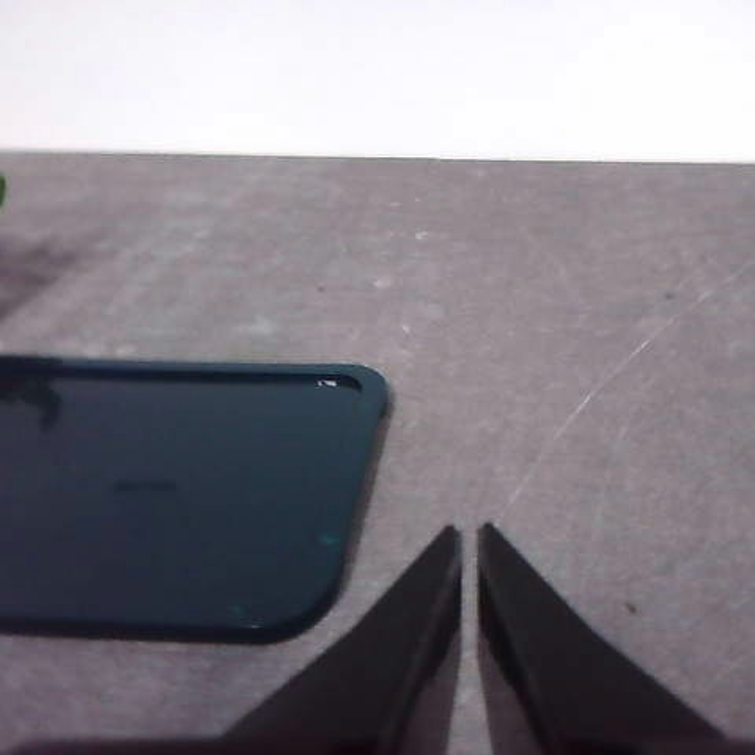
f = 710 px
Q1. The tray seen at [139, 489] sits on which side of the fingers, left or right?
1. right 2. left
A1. 2. left

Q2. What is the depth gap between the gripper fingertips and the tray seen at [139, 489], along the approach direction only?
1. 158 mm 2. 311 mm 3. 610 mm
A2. 1. 158 mm

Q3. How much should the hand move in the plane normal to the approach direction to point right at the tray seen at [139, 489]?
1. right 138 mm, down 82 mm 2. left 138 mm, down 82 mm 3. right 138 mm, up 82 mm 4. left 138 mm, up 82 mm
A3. 2. left 138 mm, down 82 mm

